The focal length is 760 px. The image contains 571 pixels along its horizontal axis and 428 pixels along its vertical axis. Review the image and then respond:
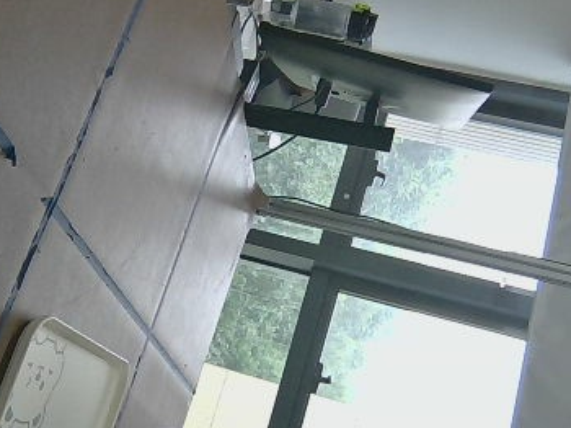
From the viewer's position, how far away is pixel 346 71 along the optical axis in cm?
110.7

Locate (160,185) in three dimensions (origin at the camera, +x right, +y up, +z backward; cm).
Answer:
(-14.8, 3.4, -89.2)

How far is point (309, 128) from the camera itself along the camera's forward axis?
129.1 centimetres

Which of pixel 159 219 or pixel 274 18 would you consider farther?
pixel 274 18

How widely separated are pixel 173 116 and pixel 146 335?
29.2cm

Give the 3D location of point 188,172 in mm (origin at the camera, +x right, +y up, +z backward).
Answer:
(-127, 54, -988)

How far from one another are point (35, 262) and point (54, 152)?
91mm

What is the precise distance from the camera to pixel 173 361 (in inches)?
44.85

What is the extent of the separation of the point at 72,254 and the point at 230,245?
0.682 meters

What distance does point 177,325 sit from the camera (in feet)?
3.633

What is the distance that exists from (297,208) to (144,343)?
0.541 meters

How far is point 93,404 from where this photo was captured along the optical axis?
0.826 m

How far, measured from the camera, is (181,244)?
1037mm

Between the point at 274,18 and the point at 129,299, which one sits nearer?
the point at 129,299

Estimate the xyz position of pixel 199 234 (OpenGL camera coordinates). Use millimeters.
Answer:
(-126, -30, -1115)

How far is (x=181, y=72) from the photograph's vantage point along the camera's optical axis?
873 mm

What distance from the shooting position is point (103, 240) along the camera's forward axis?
74.8cm

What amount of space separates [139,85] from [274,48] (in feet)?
1.290

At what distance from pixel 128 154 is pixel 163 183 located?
0.455 ft

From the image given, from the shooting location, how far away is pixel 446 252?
56.18 inches
